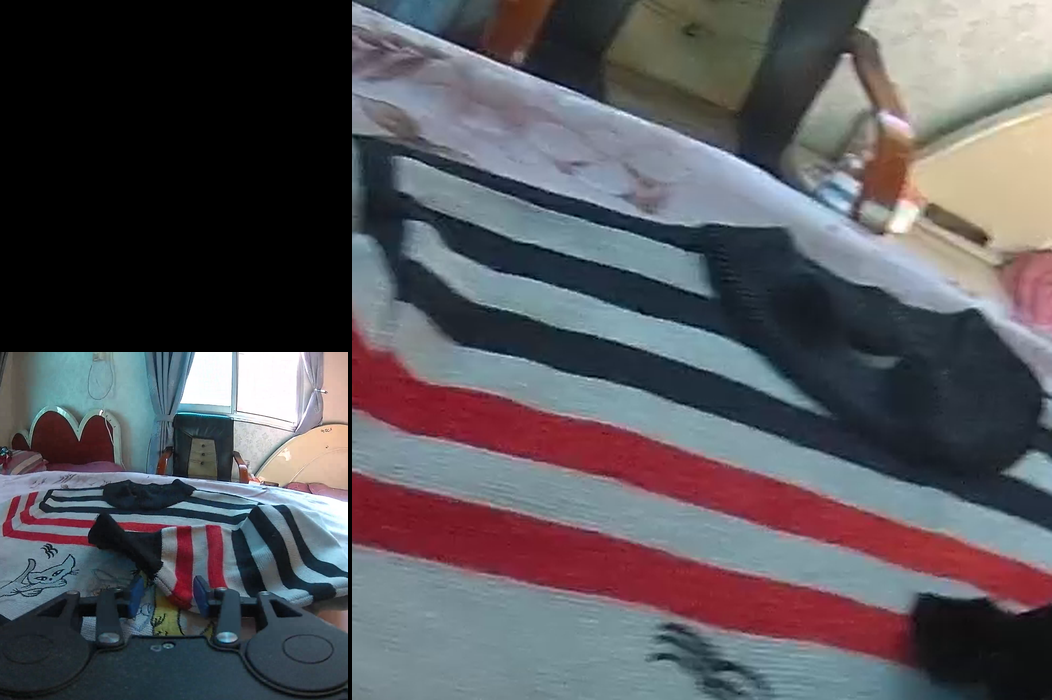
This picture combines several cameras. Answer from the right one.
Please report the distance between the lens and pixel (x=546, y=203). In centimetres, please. Depth: 34.2 cm.
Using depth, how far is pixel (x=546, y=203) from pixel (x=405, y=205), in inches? Best guess: 2.2 in.
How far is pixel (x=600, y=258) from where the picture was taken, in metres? Somewhere near 0.337 m.
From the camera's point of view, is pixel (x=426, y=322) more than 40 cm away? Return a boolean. False
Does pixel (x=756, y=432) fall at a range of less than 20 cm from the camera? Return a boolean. False
